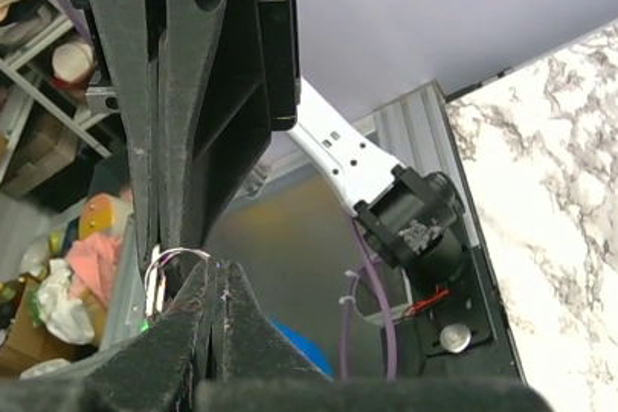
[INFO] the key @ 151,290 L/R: Left
